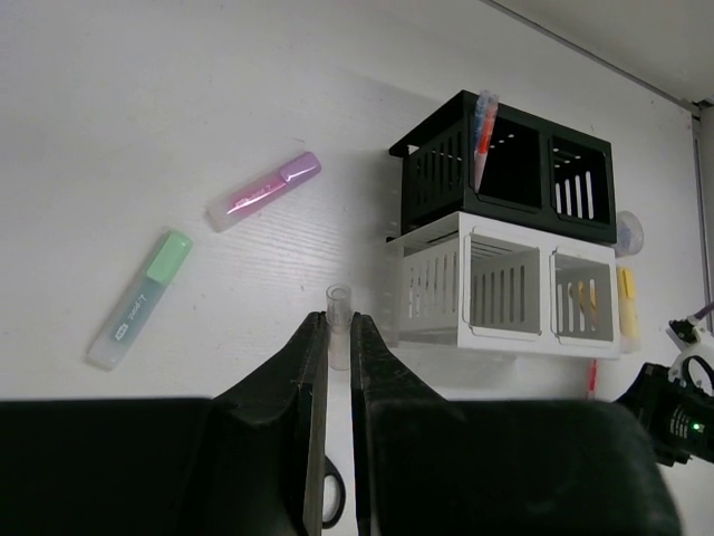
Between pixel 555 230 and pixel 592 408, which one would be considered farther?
pixel 555 230

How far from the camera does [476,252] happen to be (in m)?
0.400

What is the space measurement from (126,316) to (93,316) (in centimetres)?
2.7

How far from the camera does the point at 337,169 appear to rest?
0.448m

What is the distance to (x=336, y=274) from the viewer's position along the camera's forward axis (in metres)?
0.431

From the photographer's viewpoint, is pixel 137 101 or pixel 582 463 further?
pixel 137 101

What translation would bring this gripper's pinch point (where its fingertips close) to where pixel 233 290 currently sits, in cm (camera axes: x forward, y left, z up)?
(23.7, 10.6, 0.2)

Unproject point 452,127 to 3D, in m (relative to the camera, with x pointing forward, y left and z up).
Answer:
(0.389, -0.082, 0.131)

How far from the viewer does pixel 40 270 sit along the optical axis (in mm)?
327

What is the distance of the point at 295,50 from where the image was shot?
44.7cm

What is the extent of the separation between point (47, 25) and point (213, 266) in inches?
9.25

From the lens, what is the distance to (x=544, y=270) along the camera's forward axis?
372mm

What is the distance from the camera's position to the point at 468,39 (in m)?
0.557

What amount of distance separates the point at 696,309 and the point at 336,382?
626mm

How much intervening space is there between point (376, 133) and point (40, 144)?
305 millimetres

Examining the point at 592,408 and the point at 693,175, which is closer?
the point at 592,408

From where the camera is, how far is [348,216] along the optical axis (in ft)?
1.464

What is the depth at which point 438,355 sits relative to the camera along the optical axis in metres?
0.467

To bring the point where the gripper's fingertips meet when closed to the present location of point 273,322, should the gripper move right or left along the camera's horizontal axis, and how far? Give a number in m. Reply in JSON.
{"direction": "left", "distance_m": 0.073}

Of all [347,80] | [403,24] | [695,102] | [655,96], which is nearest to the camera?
[347,80]

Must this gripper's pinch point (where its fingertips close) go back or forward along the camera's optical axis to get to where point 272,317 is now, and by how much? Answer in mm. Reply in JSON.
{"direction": "forward", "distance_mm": 248}

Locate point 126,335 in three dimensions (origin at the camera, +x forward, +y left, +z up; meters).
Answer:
(0.338, 0.182, -0.048)

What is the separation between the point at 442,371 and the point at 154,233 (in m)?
0.312

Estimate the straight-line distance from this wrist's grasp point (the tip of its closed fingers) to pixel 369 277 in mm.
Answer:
297

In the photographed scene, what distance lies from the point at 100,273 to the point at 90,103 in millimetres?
142

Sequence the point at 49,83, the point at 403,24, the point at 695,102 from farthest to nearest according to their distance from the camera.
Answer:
the point at 695,102 → the point at 403,24 → the point at 49,83

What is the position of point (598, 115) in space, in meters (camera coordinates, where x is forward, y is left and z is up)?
(0.653, -0.360, 0.240)
